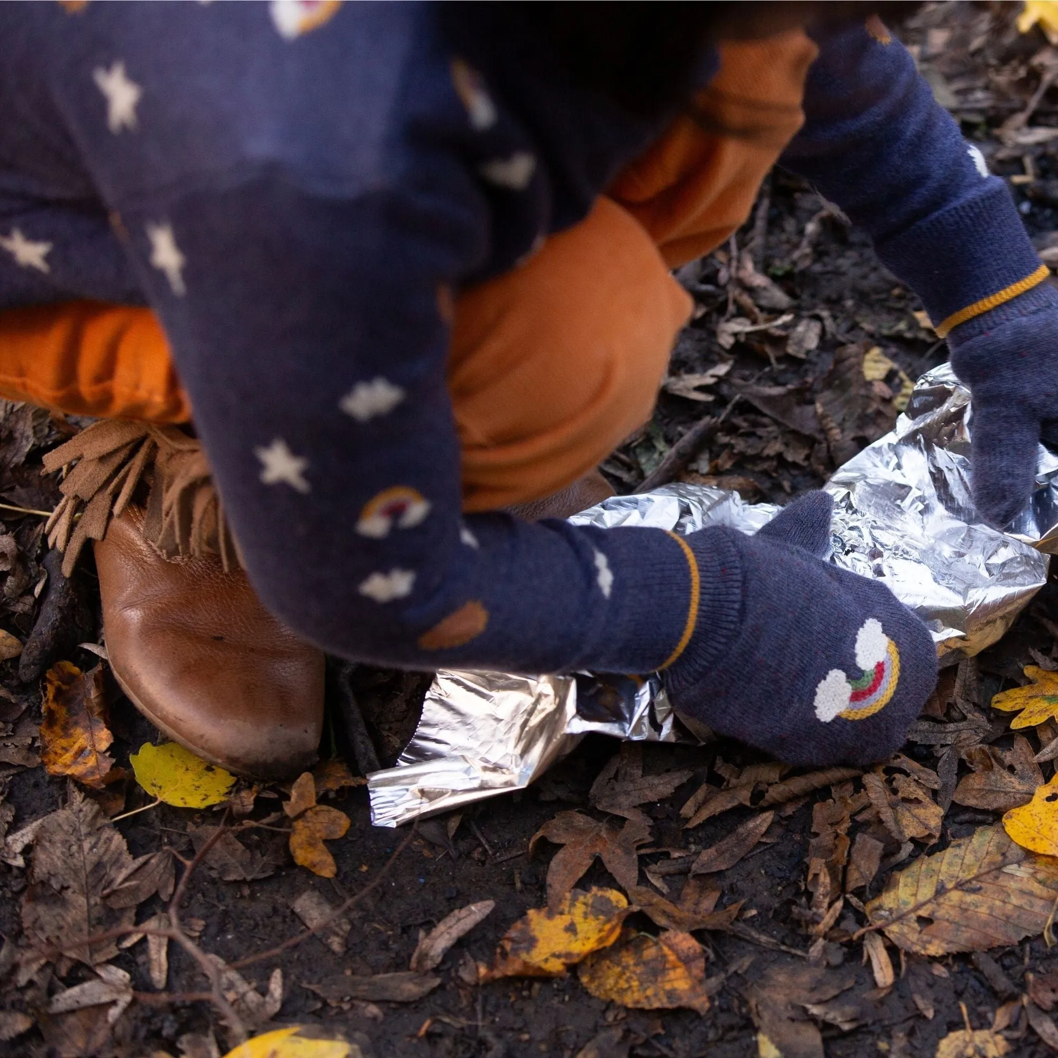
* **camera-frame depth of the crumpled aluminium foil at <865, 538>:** 78 centimetres
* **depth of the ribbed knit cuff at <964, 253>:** 73 centimetres
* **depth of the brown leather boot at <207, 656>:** 72 centimetres
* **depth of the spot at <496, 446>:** 60 centimetres
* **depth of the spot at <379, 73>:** 49 centimetres
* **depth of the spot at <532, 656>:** 61 centimetres
